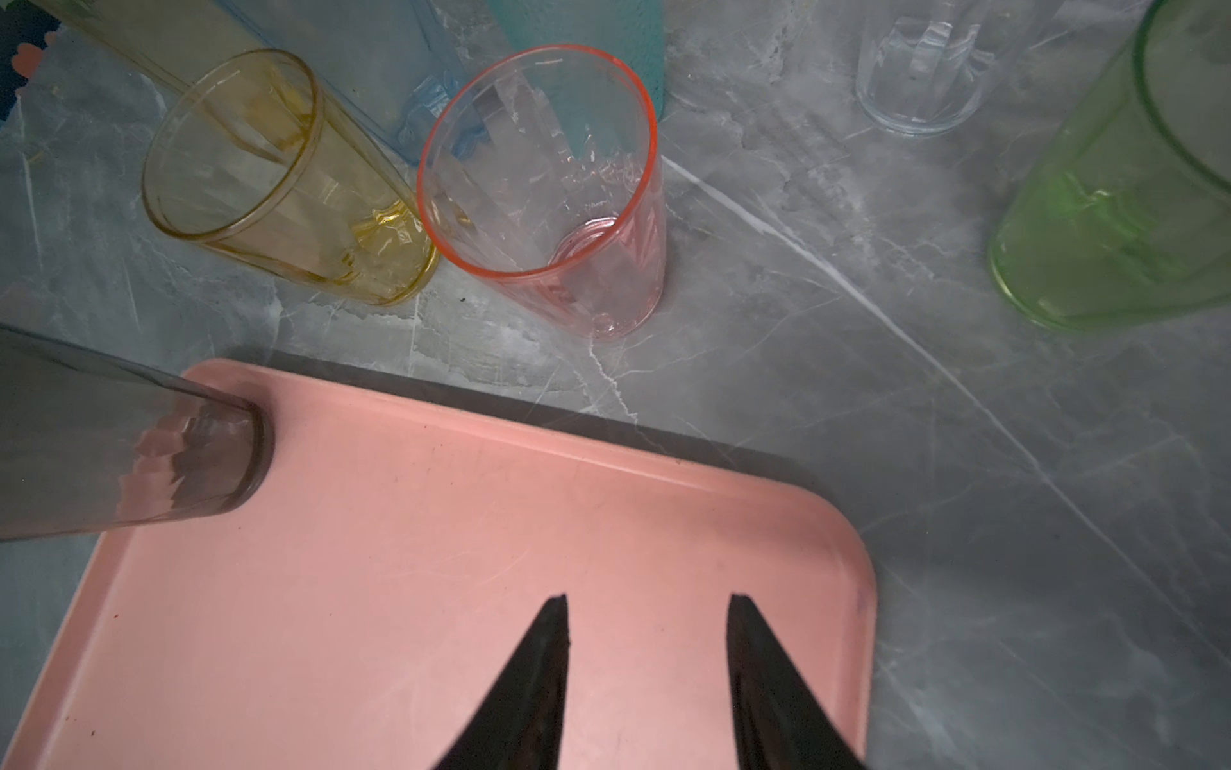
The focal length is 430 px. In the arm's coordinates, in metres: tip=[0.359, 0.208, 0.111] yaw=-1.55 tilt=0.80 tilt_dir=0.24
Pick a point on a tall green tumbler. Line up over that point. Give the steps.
Tall green tumbler: pixel (1109, 249)
Spot straight below the gripper: (686, 570)
Gap right in the picture ~ 0.139 m
Gap up in the picture ~ 0.092 m
Picture right, in the arm's axes = (cos(yaw), sin(yaw)) = (cos(-1.55), sin(-1.55)) = (0.021, -1.000)
Picture up, in the arm's axes = (-sin(yaw), cos(yaw)) = (1.000, 0.021)
Move = gap right * picture right + gap up * picture up = 0.139 * (0.021, -1.000) + 0.092 * (1.000, 0.021) = (0.095, -0.137) m
Target = tip + move = (0.359, 0.208) + (0.095, -0.137) = (0.454, 0.071) m
Distance to move = sqrt(0.095**2 + (-0.137)**2) = 0.167 m
Lined up already (within 0.02 m)? 0.167 >= 0.02, so no
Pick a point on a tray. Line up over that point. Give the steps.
Tray: pixel (305, 629)
Spot straight below the gripper: (686, 570)
Gap right in the picture ~ -0.187 m
Gap up in the picture ~ -0.028 m
Picture right, in the arm's axes = (cos(yaw), sin(yaw)) = (cos(-1.55), sin(-1.55)) = (0.021, -1.000)
Picture up, in the arm's axes = (-sin(yaw), cos(yaw)) = (1.000, 0.021)
Move = gap right * picture right + gap up * picture up = -0.187 * (0.021, -1.000) + (-0.028) * (1.000, 0.021) = (-0.032, 0.186) m
Target = tip + move = (0.359, 0.208) + (-0.032, 0.186) = (0.327, 0.394) m
Distance to move = sqrt((-0.032)**2 + 0.186**2) = 0.189 m
Lined up already (within 0.02 m)? 0.189 >= 0.02, so no
